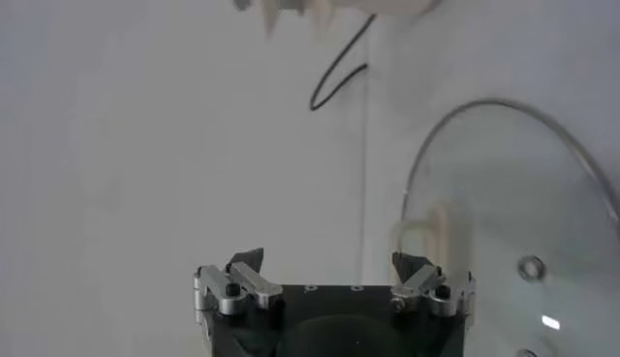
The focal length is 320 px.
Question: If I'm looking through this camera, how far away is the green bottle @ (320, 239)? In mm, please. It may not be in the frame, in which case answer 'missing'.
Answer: missing

Question: Between the spot at (232, 306) and the lid @ (504, 204), which is nearer the lens? It may not be in the frame, in which case answer 'missing'.
Answer: spot at (232, 306)

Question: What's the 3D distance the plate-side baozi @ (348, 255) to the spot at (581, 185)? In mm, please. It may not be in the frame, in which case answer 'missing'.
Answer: missing

